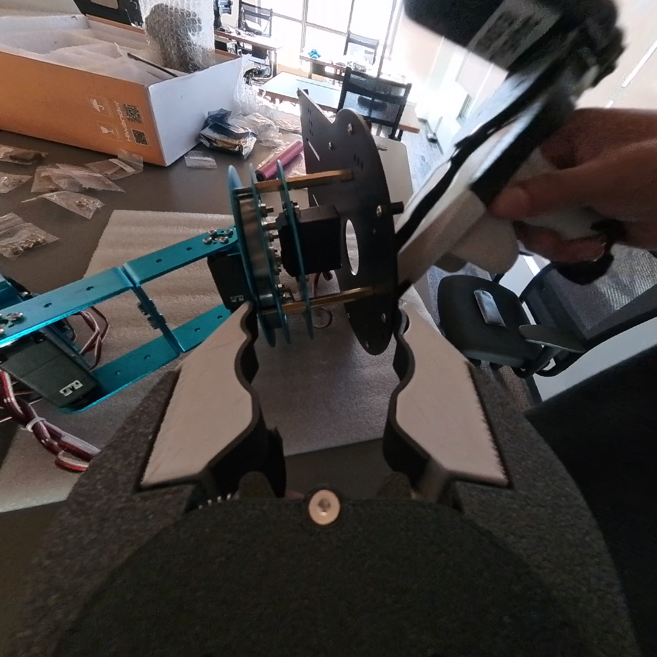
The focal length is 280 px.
Question: Ranking the spot at <632, 87> and the spot at <443, 55> by distance from the camera, which comes out farther?
Answer: spot at <443, 55>

Question: Can you tell how far the spot at <363, 217> is from the camera? Give it in inches.
Answer: 6.0

Question: Looking at this photo, what's the depth of the spot at <636, 294>? Give it in inches.
Answer: 39.3

Question: What's the camera's distance to the spot at <217, 12>? Give it in inches.
Answer: 122.9

Question: The spot at <278, 522> — depth? Give it in inches.
Answer: 1.9

Question: What is the depth value of the spot at <500, 462>? Give it in inches.
Answer: 2.5

Question: Please compute the straight-line distance between the spot at <217, 12> and the spot at <363, 217>. Give it in inches.
Answer: 187.9

